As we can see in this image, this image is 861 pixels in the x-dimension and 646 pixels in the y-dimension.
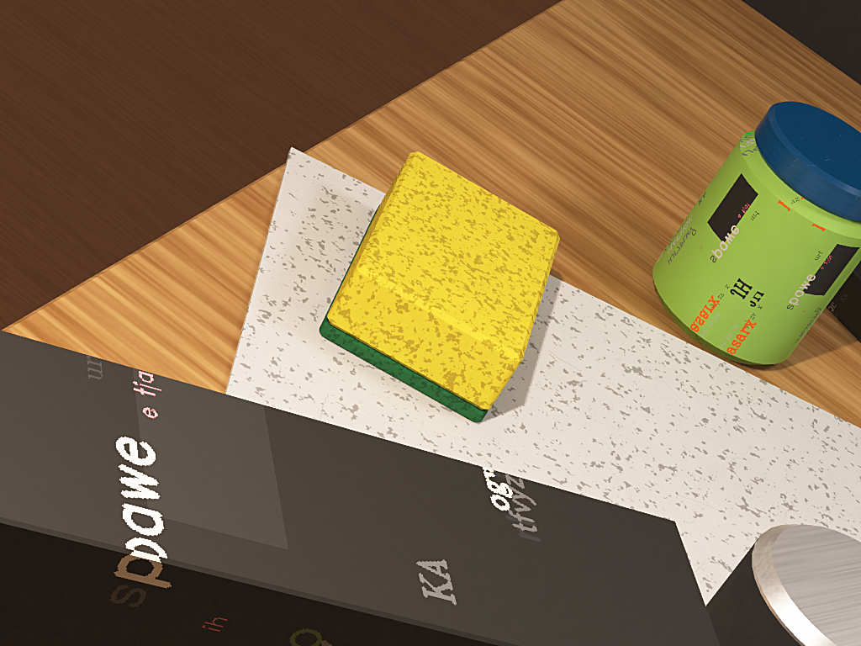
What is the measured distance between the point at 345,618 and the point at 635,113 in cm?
69.7

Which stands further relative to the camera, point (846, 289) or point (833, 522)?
point (846, 289)

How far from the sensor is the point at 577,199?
1056 mm

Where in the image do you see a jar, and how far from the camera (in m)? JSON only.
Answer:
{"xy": [768, 237], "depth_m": 0.970}

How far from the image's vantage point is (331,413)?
82.4 centimetres

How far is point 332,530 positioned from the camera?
0.513 m

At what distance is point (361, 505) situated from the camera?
1.724ft

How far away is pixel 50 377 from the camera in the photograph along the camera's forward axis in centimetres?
50.6

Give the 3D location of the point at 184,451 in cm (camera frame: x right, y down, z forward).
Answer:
(-5.5, 2.8, 50.9)

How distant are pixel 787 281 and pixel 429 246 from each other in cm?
18.2

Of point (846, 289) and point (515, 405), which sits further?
point (846, 289)

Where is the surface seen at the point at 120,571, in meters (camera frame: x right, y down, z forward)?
(-0.064, 0.052, 0.477)

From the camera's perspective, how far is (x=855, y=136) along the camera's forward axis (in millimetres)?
1003

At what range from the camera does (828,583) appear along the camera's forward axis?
0.657 m

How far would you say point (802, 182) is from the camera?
959mm

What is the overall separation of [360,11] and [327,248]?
1894 mm

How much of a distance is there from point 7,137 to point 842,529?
1394 mm

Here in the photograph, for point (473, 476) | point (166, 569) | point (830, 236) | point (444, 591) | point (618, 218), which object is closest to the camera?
point (166, 569)
